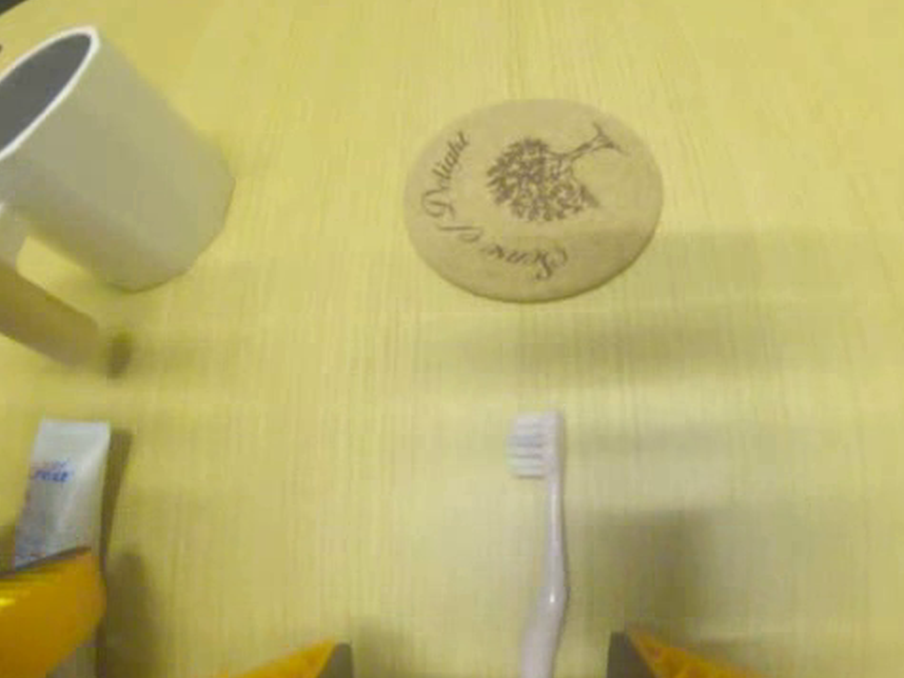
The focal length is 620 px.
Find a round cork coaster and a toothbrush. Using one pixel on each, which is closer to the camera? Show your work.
Round cork coaster: at (535, 193), depth: about 19.4 cm
Toothbrush: at (535, 446), depth: about 17.0 cm
Comparison: 17.0 < 19.4
Closer to the camera: toothbrush
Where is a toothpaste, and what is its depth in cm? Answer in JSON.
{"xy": [69, 446], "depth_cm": 17.5}
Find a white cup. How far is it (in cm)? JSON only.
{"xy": [78, 155], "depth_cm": 13.8}
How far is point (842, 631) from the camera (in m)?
0.138
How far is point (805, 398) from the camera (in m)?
0.162
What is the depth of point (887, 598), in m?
0.138
